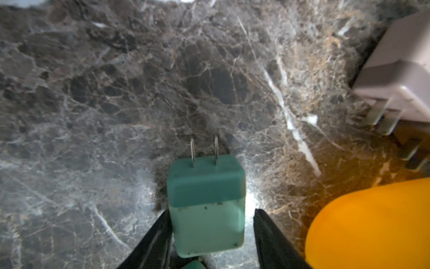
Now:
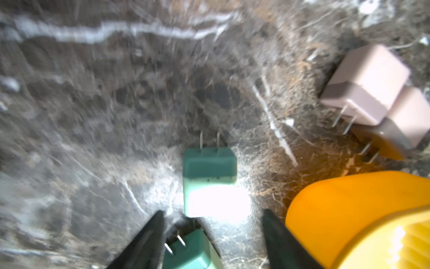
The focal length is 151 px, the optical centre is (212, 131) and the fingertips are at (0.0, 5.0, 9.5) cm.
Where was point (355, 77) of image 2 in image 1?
[414, 54]
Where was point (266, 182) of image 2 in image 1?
[281, 198]
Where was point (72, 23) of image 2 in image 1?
out of view
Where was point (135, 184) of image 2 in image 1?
[107, 208]
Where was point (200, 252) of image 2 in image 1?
out of view
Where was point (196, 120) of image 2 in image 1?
[187, 120]
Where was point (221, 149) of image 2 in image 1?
[222, 159]
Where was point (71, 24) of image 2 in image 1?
out of view
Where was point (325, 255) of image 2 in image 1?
out of view
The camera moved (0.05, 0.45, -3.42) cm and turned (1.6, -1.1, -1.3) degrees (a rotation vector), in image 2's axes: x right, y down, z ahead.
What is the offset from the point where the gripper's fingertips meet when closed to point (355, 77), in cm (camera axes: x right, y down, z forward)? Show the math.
Match in image 1: (414, 54)
Lens distortion: small
Corrected for the turn = (414, 54) rotated by (-1.6, 1.1, 1.3) degrees = (421, 62)
Shift in x = 421 - 355 = 66 px
Pixels from centre = 421 - 212 = 209 px
Depth = (focal length · move right - pixels from centre · move ahead) / shift = (151 · 0.05 - 209 · (-3.42)) / 66 = (7.55 - (-714.78)) / 66 = 722.33 / 66 = 10.9 cm
Right of the camera ≈ 10.4 cm
Down from the camera ≈ -3.7 cm
Offset = (right, down, depth) - fingertips = (10.4, -3.7, 10.9) - (0.0, 5.0, 9.5) = (10.4, -8.7, 1.4) cm
Would closing now pinch that exact spot? no
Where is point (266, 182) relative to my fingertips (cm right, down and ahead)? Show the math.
Match in image 1: (281, 198)
Lens distortion: small
Corrected for the turn = (281, 198) rotated by (-1.6, 1.1, 1.3) degrees = (284, 205)
Shift in y = 205 - 182 = 23 px
Pixels from centre = 205 - 131 = 74 px
Depth = (focal length · move down - pixels from centre · move ahead) / shift = (151 · 0.45 - 74 · (-3.42)) / 23 = (67.95 - (-253.08)) / 23 = 321.03 / 23 = 14.0 cm
Right of the camera ≈ 5.0 cm
Down from the camera ≈ 4.5 cm
Offset = (right, down, depth) - fingertips = (5.0, 4.5, 14.0) - (0.0, 5.0, 9.5) = (5.0, -0.5, 4.5) cm
Would closing now pinch that exact spot? no
